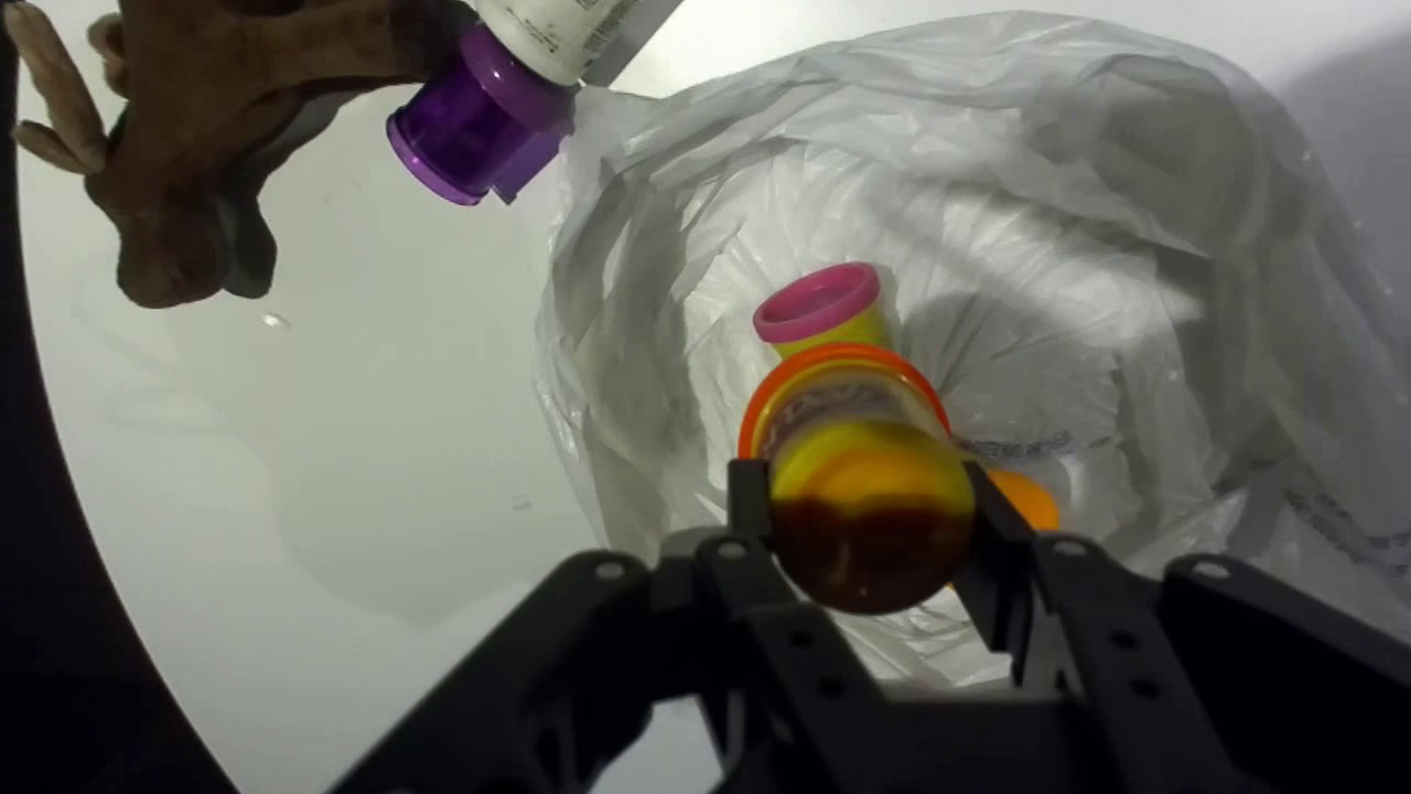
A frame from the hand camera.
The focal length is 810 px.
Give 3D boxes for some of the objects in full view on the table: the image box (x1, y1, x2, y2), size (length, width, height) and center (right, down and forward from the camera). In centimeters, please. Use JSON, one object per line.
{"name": "purple plastic container", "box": [387, 25, 573, 205], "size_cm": [5.8, 4.3, 4.9], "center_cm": [-8.1, -10.8, 31.7]}

